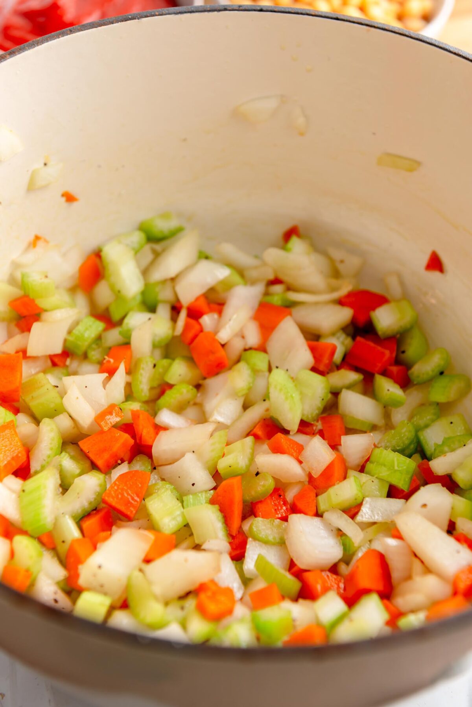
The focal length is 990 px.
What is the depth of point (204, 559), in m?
0.283
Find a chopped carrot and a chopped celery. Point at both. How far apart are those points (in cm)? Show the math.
Chopped carrot: at (229, 503), depth ~ 31.0 cm
Chopped celery: at (39, 502), depth ~ 29.4 cm
Difference across the image ~ 5.7 cm
Depth difference = 31.0 - 29.4 = 1.6 cm
Distance = sqrt(difference across the image**2 + depth difference**2) = sqrt(5.7**2 + 1.6**2) = 5.9 cm
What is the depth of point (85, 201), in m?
0.361
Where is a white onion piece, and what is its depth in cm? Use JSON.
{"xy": [289, 348], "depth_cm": 35.8}
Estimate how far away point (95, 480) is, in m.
0.309
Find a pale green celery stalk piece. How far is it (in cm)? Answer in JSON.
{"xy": [41, 397], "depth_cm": 33.0}
